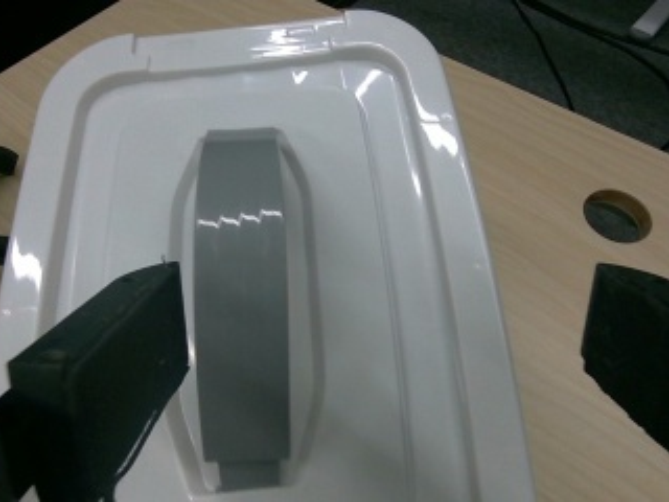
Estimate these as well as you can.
What is the depth value of the grey handle seen at 239,312? Give it in centimeters. Leave out the unit.

12.5

How much farther from the camera is pixel 546,199 than pixel 116,258? Give it in centimeters. Leave out the unit.

15.8

distance camera pixel 546,59
Give it in centimeters. Leave out the unit.

136.9

